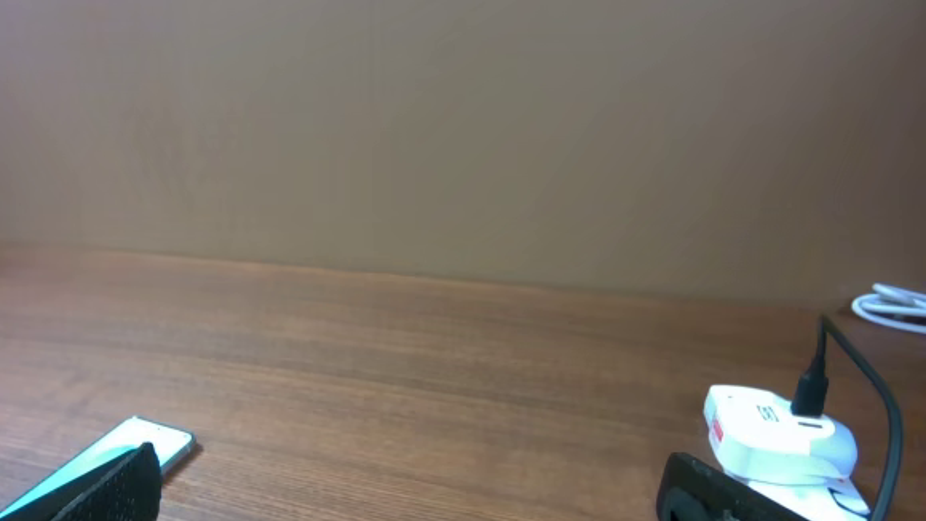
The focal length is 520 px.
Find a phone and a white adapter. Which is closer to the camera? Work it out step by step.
Phone: pixel (136, 430), depth ≈ 38.3 cm
White adapter: pixel (783, 448), depth ≈ 29.0 cm
Depths: 29.0 < 38.3
Answer: white adapter
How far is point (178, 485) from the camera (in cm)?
34.3
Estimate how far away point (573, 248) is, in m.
0.594
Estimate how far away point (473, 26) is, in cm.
52.4
